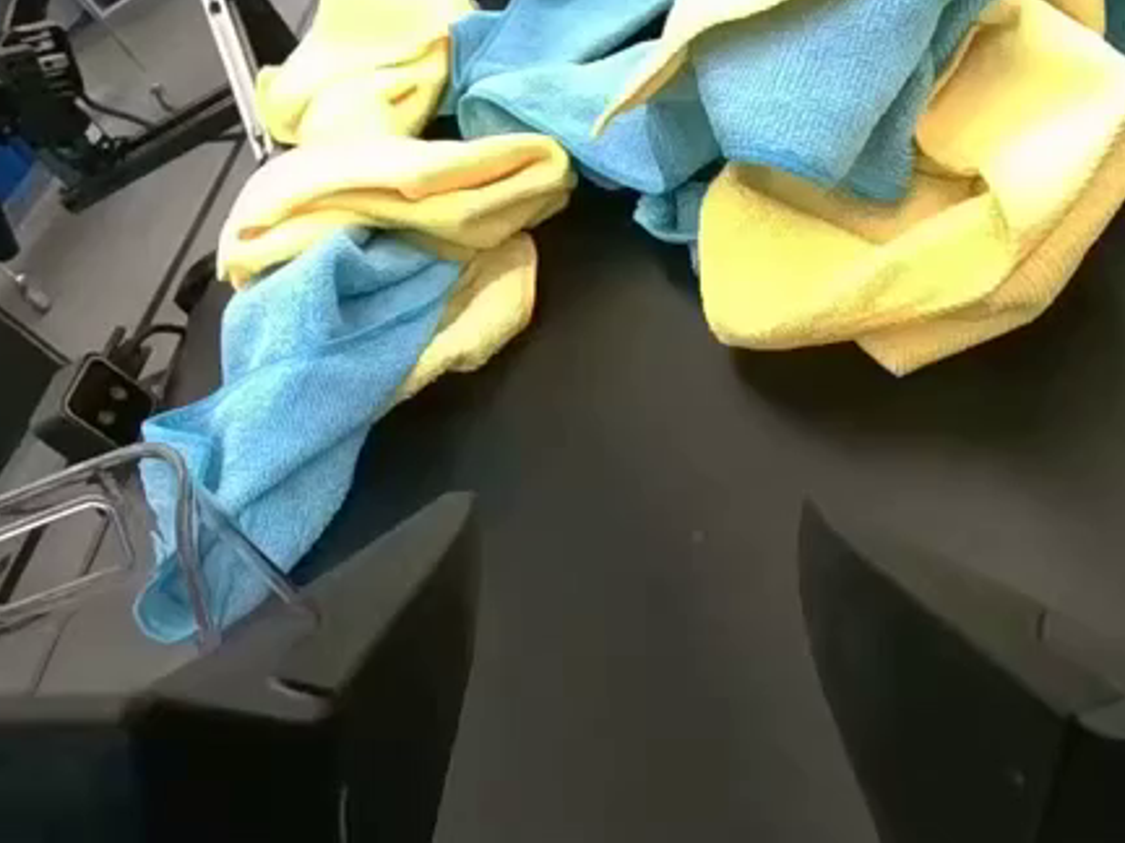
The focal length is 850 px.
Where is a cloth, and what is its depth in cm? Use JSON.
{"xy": [449, 191], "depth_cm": 36.4}
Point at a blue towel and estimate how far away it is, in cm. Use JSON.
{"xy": [329, 331], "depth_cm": 32.0}
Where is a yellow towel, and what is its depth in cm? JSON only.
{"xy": [917, 274], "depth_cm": 23.0}
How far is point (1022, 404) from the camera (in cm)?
23.3
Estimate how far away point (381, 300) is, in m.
0.340
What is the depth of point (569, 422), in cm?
31.1
